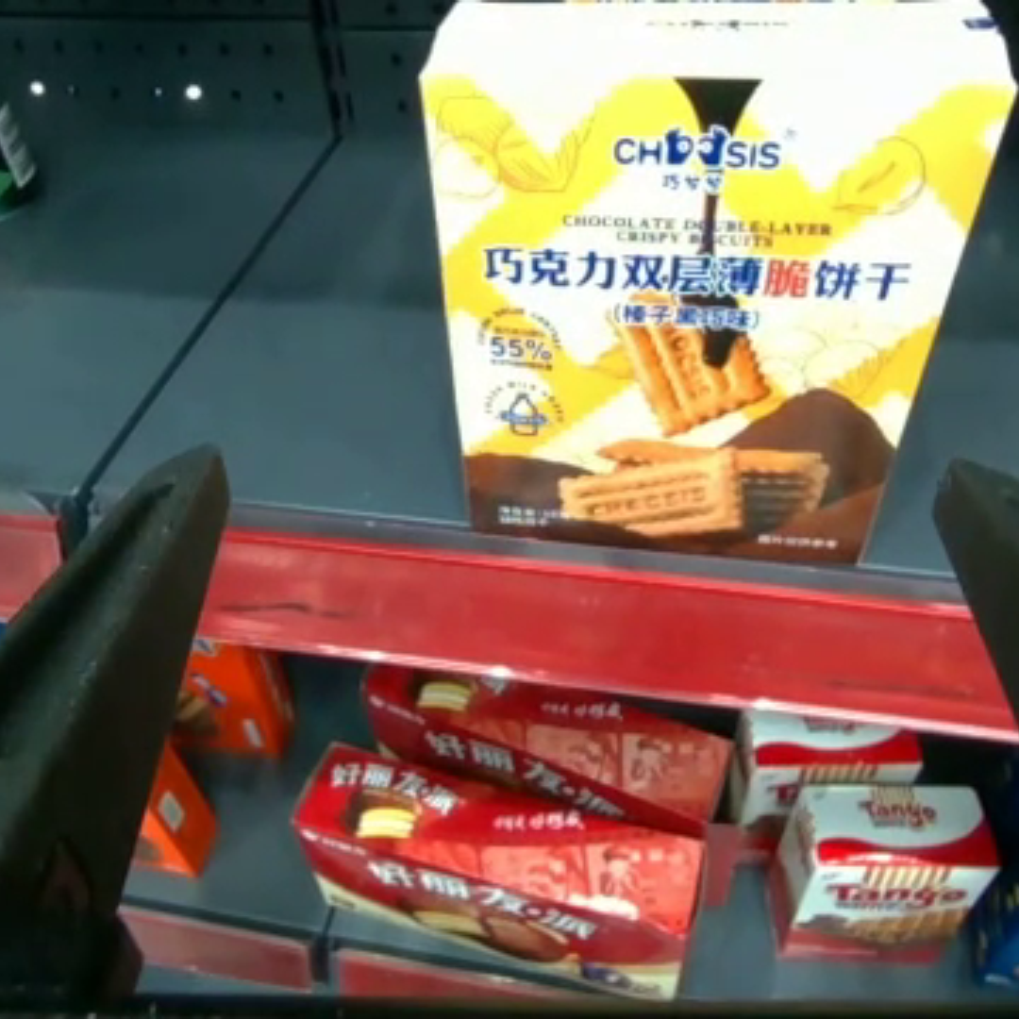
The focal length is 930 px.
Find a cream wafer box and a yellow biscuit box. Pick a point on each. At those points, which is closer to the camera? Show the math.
Cream wafer box: pixel (887, 853), depth ≈ 47.6 cm
Yellow biscuit box: pixel (711, 159), depth ≈ 18.3 cm
Comparison: 18.3 < 47.6
Answer: yellow biscuit box
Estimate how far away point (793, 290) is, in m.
0.20
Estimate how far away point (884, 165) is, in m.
0.18
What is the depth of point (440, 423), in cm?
31.6
